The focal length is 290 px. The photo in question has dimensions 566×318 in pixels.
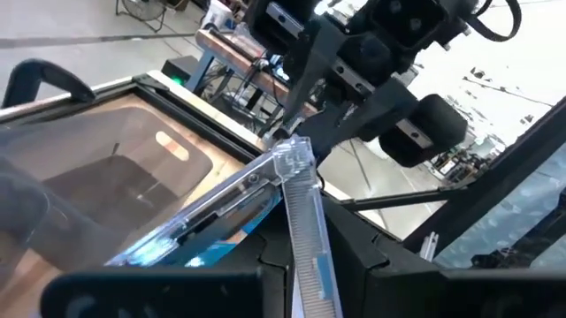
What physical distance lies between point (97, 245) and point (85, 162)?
16.6cm

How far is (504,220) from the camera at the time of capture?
580 mm

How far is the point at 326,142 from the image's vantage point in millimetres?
188

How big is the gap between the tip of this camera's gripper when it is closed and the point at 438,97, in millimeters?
168

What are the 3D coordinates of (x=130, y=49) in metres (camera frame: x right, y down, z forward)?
(-1.683, -1.223, 3.089)

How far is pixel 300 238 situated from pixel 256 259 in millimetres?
17

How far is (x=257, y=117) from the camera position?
9.738ft

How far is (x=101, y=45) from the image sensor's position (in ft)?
9.025

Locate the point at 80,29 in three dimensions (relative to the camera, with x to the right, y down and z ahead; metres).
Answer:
(-1.984, -1.285, 2.739)

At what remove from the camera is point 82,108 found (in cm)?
44.8

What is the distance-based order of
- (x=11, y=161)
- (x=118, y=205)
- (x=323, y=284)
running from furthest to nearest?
1. (x=118, y=205)
2. (x=11, y=161)
3. (x=323, y=284)

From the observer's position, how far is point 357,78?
8.80 inches

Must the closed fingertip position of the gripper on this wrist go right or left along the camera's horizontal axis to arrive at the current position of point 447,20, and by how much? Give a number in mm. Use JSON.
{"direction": "right", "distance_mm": 97}

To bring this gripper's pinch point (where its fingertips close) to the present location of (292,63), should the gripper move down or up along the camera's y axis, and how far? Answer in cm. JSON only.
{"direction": "up", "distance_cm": 9.9}

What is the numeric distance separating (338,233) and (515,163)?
656mm

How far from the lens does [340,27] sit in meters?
0.217

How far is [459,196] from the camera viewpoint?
0.631m

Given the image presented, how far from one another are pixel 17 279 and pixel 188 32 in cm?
537.3

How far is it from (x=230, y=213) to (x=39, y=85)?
0.508 meters

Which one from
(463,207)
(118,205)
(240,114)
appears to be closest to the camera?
(118,205)

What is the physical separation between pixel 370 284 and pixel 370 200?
643mm

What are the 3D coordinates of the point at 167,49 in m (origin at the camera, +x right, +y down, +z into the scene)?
(-1.560, -1.504, 3.778)

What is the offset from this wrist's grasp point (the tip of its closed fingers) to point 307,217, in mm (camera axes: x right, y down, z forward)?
(-4, -4, -33)

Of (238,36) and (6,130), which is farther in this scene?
(238,36)

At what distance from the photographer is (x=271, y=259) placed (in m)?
0.062

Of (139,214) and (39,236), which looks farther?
(139,214)
